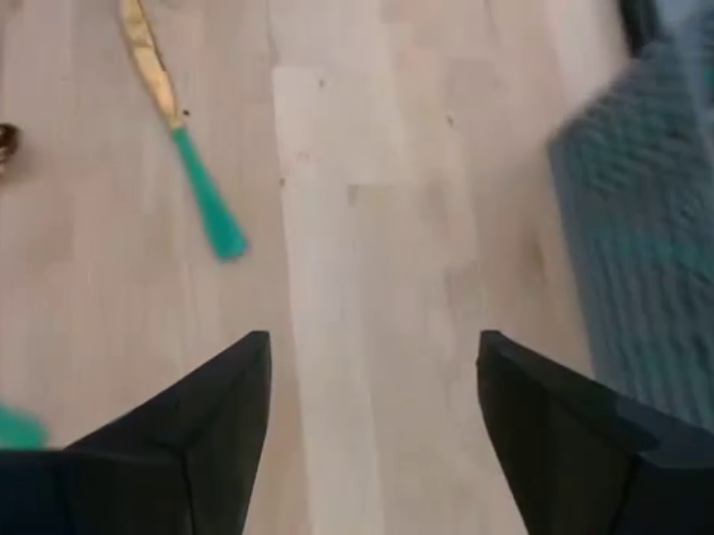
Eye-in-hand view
[request] How far apart are the point at (139, 61) and the point at (439, 55) in real space, point to point? Give it in centimetres. Number only.
[reply] 23.2
[request] How far is the point at (351, 97) from where the picture was taken? Give it in centimetres. Number only.
[reply] 36.7
[request] Find the distance between the point at (439, 55) and the camera. Give it in centimetres. Number only.
[reply] 39.0
[request] i need the depth for the point at (673, 134)
Give it in centimetres. Number only.
[reply] 27.3
[request] Please estimate how far the point at (435, 86) lies from the point at (351, 97). Give it in centimetres. Number only.
[reply] 6.8
[request] distance camera the point at (198, 424)
Give it in centimetres. Number only.
[reply] 6.2
[request] Say the depth of the point at (582, 269). Give it in centimetres. Number only.
[reply] 35.7
[request] How much distance separates the camera from the point at (139, 61)? Give it in centimetres. Number only.
[reply] 34.3
